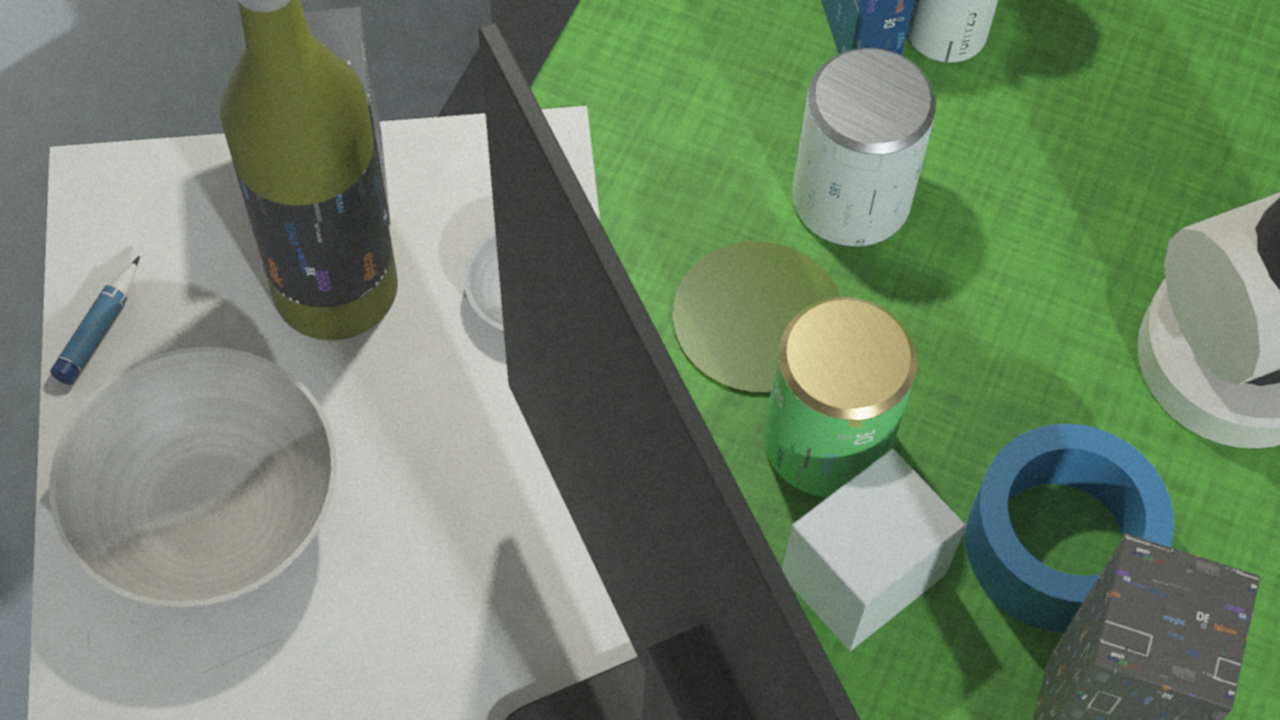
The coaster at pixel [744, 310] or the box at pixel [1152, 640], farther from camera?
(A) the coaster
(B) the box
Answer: A
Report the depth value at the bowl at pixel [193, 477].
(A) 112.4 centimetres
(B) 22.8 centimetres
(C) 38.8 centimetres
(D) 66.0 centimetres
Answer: A
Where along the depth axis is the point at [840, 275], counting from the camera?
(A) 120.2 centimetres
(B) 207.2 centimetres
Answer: A
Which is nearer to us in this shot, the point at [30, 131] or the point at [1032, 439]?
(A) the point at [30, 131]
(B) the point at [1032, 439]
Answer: B
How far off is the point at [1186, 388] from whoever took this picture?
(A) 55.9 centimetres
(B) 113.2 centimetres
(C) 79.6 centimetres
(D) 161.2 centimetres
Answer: B
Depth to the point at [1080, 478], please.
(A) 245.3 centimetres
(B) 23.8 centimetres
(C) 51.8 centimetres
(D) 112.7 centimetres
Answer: D
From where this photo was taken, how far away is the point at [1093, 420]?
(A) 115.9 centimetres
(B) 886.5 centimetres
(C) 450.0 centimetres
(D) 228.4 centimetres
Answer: A
